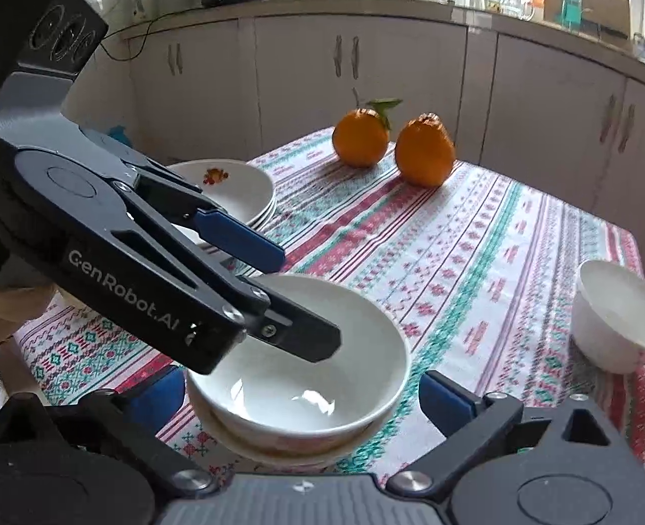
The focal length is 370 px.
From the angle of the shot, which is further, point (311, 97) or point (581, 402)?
point (311, 97)

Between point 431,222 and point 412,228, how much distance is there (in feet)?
0.102

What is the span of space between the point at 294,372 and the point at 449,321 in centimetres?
15.8

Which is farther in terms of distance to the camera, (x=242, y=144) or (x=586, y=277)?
(x=242, y=144)

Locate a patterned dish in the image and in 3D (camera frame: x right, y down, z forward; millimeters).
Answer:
(287,449), at (-13, 70, 128)

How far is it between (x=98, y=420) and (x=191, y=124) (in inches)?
69.08

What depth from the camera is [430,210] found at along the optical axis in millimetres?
429

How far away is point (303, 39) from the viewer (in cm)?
110.2

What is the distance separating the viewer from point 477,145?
3.340 feet

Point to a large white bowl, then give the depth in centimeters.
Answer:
(305, 381), 17.9 centimeters

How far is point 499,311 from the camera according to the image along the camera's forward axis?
29.7 centimetres

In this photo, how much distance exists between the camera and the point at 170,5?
1.328 metres

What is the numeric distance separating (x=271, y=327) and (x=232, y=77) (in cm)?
146.2

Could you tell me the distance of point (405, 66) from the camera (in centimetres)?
100.0

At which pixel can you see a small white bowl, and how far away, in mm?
[623, 316], 260 mm

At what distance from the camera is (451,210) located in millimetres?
436

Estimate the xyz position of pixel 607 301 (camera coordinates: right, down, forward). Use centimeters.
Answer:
(26.3, 3.1, 27.1)

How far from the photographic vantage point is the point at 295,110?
4.217 feet

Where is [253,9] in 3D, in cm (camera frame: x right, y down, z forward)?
(-23.2, -90.8, 110.1)

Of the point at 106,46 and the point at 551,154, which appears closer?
the point at 551,154
